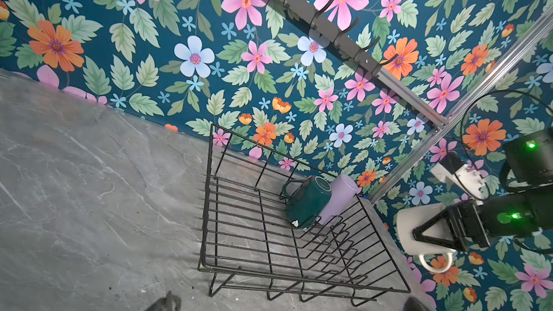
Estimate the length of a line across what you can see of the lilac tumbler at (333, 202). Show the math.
Real size: about 14.0 cm
Edge pixels: (319, 222), (350, 178)
Size in pixels = sqrt((350 - 319)^2 + (222 - 178)^2) = 54 px
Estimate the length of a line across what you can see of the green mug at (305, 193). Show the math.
Real size: about 12.7 cm
Edge pixels: (288, 220), (317, 176)
Size in pixels = sqrt((317 - 288)^2 + (220 - 176)^2) = 53 px
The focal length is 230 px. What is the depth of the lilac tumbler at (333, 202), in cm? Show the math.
Depth = focal length * real size / size in pixels = 230 * 14.0 / 54 = 59.6 cm
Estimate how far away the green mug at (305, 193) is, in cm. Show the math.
Depth = focal length * real size / size in pixels = 230 * 12.7 / 53 = 55.1 cm
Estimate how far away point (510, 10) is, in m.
0.668
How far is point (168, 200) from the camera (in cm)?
45.9
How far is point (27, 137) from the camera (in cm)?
39.3
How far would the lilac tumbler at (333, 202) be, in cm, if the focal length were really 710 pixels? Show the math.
Depth = focal length * real size / size in pixels = 710 * 14.0 / 54 = 184.1 cm
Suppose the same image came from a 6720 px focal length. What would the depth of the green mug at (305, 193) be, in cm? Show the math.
Depth = focal length * real size / size in pixels = 6720 * 12.7 / 53 = 1610.3 cm
